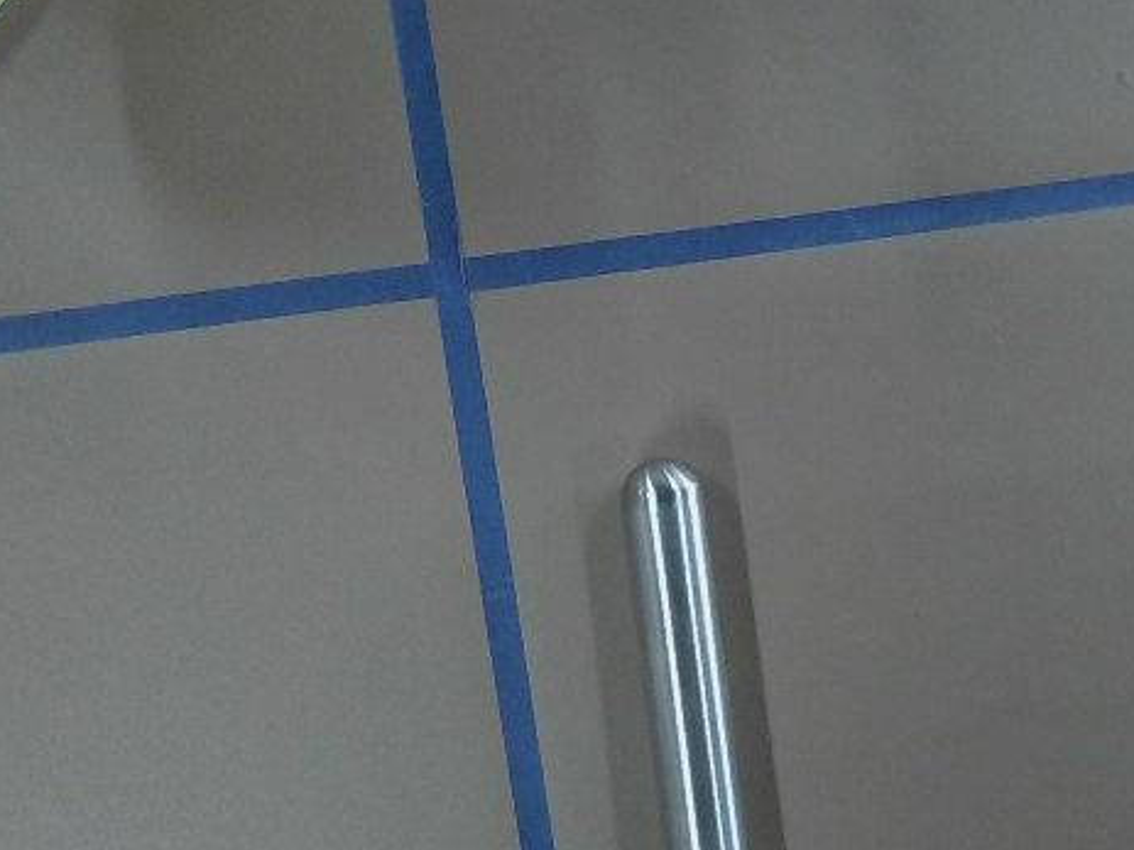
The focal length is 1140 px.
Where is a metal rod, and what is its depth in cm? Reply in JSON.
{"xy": [667, 532], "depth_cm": 32.7}
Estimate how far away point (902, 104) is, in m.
0.333
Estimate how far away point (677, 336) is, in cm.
33.2
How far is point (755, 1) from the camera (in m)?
0.327
